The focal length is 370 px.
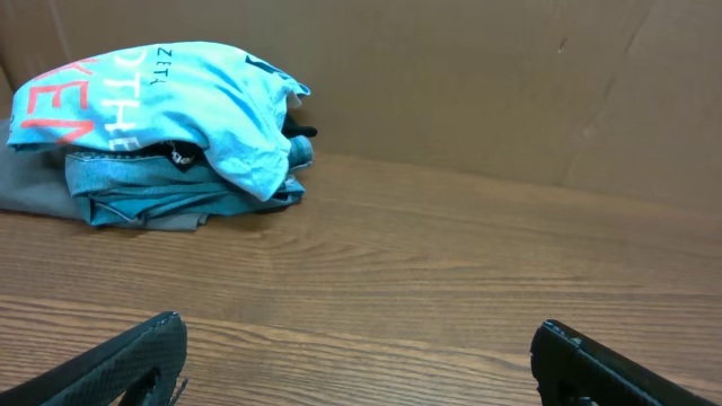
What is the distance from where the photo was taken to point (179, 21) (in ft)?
1.658

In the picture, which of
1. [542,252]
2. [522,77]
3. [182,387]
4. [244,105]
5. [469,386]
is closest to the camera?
[182,387]

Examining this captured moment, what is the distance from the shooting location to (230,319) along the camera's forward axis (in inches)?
11.58

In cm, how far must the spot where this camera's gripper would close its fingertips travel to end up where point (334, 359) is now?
20.3

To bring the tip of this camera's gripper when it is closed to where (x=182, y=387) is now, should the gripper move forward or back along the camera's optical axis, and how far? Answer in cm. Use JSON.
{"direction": "forward", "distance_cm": 14.6}

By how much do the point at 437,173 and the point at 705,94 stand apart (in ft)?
1.383

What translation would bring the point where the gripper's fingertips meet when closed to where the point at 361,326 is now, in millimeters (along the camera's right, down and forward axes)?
(0, 70, 214)

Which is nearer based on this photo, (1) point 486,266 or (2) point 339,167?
(1) point 486,266

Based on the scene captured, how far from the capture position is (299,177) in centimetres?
51.7

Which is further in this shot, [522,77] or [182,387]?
[522,77]

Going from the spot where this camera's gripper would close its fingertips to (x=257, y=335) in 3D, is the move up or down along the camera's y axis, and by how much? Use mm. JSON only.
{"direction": "down", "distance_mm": 69}

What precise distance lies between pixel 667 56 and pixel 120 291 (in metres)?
0.740

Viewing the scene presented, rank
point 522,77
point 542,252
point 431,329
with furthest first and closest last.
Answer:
point 522,77 > point 542,252 > point 431,329

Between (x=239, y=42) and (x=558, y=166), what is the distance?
1.789 ft

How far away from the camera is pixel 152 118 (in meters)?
0.328

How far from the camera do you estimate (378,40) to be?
1.699ft

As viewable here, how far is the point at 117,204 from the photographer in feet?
1.127

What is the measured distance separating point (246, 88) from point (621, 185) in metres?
0.637

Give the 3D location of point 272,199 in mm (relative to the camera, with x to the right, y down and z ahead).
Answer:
(-103, -6, 420)

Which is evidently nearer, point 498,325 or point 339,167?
point 498,325

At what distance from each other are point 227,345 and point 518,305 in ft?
0.889

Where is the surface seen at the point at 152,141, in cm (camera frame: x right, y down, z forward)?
(-19.0, -5.7, 33.0)

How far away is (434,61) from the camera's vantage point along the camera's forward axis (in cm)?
53.2

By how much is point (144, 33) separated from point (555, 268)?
2.057ft

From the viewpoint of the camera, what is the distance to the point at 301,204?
0.457 meters

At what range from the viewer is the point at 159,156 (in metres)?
0.351

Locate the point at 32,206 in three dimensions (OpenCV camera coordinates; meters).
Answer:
(-0.325, 0.003, 0.356)
